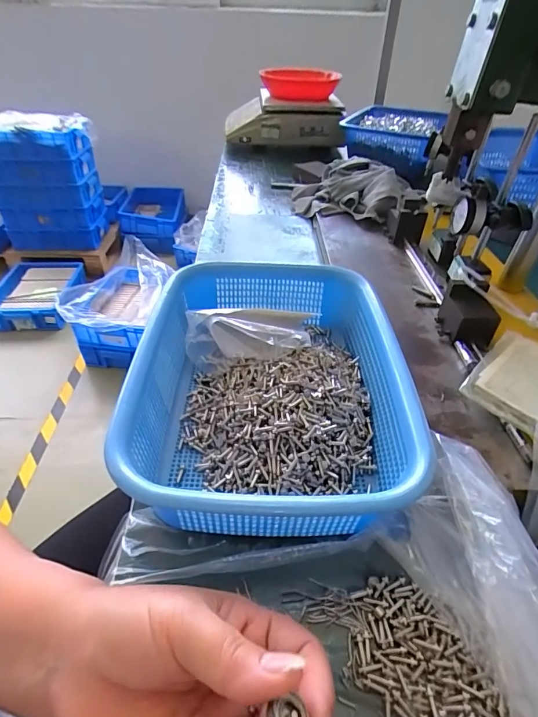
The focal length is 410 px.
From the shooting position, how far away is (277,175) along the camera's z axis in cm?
93.3

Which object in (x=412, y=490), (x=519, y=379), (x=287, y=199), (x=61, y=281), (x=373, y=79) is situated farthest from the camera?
(x=61, y=281)

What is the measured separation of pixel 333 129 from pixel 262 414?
0.948 meters

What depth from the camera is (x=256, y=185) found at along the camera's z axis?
2.891 ft

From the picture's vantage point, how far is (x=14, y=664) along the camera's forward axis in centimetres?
20.5

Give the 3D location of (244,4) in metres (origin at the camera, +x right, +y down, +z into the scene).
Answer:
(-0.100, -1.476, 1.698)

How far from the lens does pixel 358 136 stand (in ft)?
2.931

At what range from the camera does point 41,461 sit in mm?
1259

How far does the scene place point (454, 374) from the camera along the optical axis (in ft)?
1.294

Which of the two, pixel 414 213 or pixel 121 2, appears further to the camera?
pixel 121 2

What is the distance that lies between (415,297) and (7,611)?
477mm

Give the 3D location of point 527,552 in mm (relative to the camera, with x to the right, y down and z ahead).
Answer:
(135, 102, 214)

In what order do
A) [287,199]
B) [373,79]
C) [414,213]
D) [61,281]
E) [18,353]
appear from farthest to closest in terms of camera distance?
[61,281], [18,353], [373,79], [287,199], [414,213]

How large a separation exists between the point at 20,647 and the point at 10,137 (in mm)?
2406

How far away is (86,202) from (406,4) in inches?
66.78

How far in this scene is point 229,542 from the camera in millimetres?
277

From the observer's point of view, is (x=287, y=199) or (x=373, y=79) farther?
(x=373, y=79)

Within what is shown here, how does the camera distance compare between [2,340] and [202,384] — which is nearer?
[202,384]

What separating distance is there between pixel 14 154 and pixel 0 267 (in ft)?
1.795

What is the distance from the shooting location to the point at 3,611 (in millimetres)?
221

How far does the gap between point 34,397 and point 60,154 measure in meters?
1.257

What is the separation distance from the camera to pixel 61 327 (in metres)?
1.763

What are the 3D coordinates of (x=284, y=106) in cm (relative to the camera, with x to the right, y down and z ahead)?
(4.2, -65.9, 106.4)
